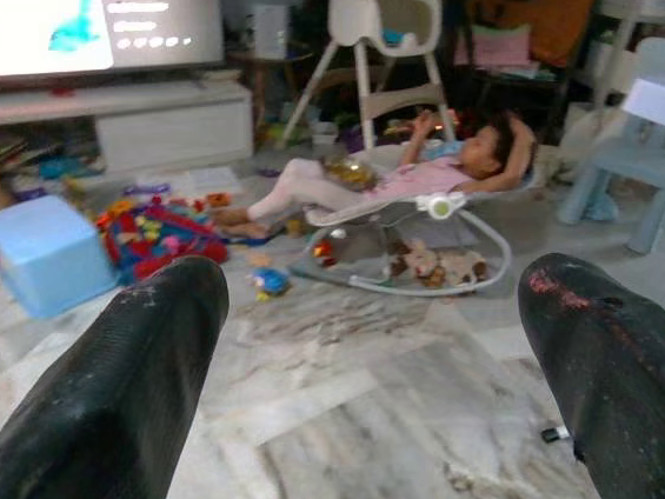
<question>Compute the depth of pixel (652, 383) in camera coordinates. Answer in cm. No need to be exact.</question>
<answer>6 centimetres</answer>
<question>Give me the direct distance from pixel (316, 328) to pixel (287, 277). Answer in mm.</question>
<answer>227 millimetres</answer>
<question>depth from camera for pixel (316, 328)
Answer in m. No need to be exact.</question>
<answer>1.26 metres</answer>
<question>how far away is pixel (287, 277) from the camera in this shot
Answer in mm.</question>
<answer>1421 millimetres</answer>
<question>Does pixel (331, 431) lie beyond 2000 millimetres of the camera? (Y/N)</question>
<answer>N</answer>
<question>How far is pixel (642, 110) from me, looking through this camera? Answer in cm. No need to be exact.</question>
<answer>68 centimetres</answer>
